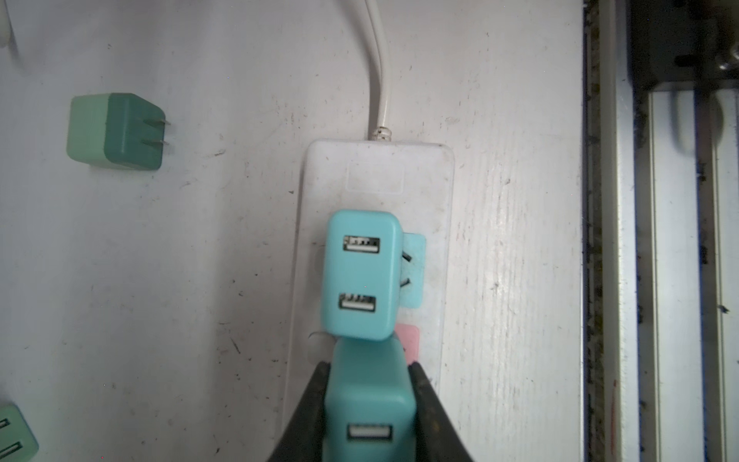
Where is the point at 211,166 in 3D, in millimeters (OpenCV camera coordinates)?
(-108, -38, 179)

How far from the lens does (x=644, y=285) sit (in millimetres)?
145

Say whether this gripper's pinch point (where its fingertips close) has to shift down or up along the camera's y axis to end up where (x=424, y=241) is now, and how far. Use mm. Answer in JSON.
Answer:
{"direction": "up", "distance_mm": 43}

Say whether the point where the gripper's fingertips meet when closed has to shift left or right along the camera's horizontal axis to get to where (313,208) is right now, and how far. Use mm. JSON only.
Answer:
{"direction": "left", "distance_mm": 28}

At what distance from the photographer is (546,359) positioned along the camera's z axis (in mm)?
147

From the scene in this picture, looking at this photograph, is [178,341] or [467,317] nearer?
[467,317]

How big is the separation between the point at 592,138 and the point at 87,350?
358mm

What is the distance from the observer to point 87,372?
0.18 metres

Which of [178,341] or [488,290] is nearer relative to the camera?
[488,290]

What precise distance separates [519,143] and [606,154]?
0.161 feet

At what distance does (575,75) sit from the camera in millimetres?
152

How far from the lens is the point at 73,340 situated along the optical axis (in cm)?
18.7

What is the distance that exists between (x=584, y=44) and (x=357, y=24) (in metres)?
0.14

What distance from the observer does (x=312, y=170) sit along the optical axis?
138 mm

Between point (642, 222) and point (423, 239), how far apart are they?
0.13m

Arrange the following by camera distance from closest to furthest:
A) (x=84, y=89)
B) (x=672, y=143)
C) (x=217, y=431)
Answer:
(x=672, y=143) → (x=217, y=431) → (x=84, y=89)

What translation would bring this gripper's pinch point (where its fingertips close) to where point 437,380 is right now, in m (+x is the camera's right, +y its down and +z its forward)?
(0.035, 0.020, 0.032)

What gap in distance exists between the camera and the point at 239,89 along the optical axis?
0.18m

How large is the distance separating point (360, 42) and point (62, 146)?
235 mm

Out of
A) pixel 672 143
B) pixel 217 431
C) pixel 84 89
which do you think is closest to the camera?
pixel 672 143

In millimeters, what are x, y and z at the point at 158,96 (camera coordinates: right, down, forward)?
(-151, -87, 187)

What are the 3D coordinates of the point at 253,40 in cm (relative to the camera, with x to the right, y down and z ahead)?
(-7.9, -11.9, 17.9)

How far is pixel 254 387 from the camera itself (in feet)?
0.55

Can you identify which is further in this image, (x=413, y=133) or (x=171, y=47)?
(x=171, y=47)

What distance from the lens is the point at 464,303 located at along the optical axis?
154mm

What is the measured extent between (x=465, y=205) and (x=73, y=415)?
0.991ft

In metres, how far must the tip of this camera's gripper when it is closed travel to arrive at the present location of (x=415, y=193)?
0.08
